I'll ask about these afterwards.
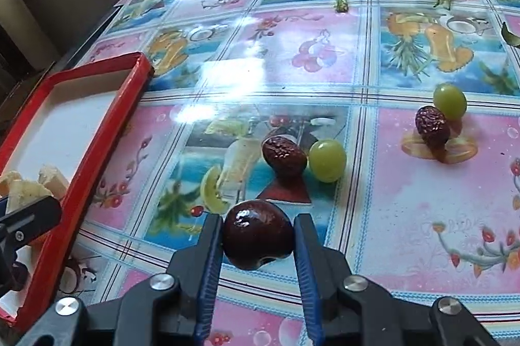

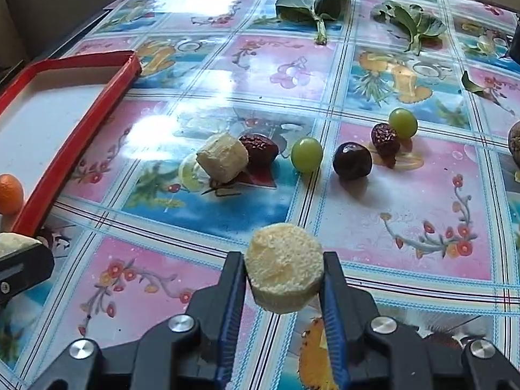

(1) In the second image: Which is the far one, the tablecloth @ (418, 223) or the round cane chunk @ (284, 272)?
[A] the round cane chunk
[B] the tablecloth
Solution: B
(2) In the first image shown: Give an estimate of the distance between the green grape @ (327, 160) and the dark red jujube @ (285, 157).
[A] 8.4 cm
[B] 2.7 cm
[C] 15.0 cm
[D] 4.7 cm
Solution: B
